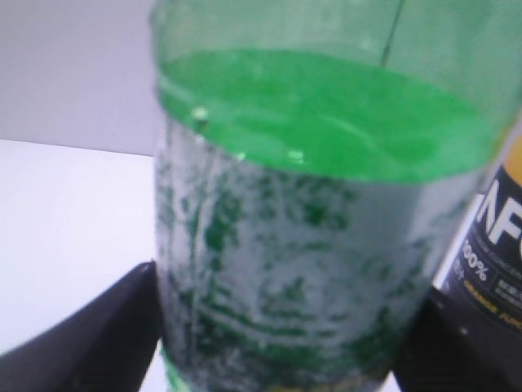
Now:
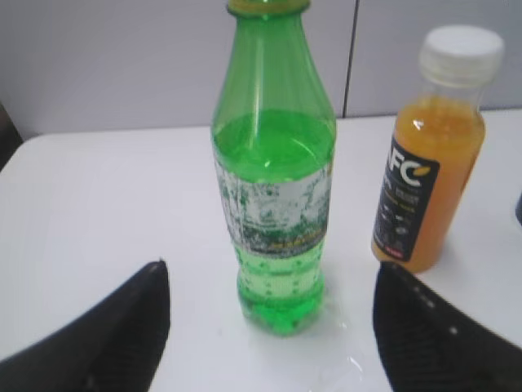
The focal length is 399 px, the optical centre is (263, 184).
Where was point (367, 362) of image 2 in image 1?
out of view
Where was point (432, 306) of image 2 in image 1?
on the gripper
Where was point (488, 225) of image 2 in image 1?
out of view
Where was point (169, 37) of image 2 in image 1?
[132, 31]
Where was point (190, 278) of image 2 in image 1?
out of view
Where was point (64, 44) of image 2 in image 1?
out of view
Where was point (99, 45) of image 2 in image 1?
[30, 20]
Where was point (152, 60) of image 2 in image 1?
[102, 57]
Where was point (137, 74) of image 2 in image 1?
[76, 72]
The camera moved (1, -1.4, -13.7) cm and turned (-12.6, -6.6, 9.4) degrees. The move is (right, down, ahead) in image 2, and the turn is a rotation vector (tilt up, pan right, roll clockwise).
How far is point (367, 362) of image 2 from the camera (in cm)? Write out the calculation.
In image 1: out of view, so can't triangulate
Estimated depth ≈ 24.6 cm
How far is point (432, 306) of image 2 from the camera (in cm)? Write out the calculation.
In image 1: it moves with the camera, so can't triangulate
Estimated depth ≈ 9.1 cm
